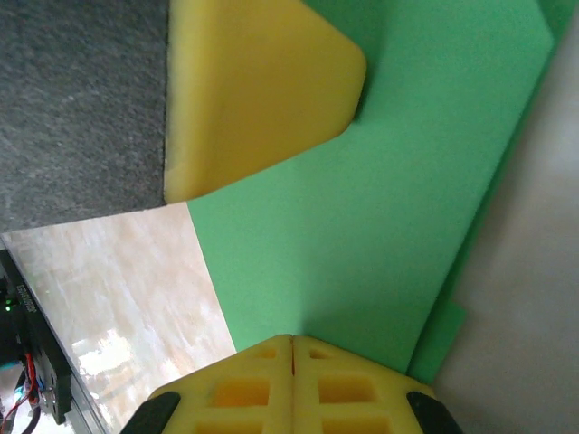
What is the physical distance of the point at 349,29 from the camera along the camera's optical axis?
0.07 metres

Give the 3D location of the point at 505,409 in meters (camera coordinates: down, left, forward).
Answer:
(0.033, -0.038, 0.062)

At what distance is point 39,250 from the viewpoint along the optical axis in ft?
0.92

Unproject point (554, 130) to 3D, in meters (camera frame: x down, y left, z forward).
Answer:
(-0.013, -0.039, 0.051)

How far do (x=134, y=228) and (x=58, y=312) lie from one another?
174 mm

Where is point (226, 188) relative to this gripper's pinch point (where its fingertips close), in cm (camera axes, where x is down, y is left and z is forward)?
(-4.5, 1.9, 1.0)

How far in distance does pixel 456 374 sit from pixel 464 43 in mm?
58

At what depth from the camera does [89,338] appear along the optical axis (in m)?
0.23

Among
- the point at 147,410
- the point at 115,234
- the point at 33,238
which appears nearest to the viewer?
the point at 147,410

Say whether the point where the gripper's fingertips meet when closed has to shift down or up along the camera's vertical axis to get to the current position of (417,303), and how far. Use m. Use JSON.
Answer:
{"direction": "up", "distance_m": 0.020}

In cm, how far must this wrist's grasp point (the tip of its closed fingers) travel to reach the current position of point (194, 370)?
6.3

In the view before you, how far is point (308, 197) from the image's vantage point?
0.08 m

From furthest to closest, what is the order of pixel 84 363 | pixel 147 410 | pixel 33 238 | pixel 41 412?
pixel 41 412 > pixel 33 238 > pixel 84 363 > pixel 147 410

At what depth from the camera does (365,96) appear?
6.6cm

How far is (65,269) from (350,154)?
23.7cm

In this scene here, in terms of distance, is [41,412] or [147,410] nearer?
[147,410]

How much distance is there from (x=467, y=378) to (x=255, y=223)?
0.194 ft

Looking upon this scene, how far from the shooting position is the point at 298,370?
0.07m

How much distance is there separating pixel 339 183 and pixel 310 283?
0.03m

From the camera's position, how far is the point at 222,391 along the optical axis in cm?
7.0

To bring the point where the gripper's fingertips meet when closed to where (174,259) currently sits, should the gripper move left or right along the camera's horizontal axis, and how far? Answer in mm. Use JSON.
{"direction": "left", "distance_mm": 44}

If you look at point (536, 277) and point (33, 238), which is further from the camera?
point (33, 238)

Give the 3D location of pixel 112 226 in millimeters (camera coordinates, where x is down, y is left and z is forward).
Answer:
(3, 85, 169)

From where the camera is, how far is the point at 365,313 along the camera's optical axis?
2.98 inches

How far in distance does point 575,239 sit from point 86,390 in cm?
30.0

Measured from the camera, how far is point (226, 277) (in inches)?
4.32

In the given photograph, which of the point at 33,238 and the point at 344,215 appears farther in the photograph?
the point at 33,238
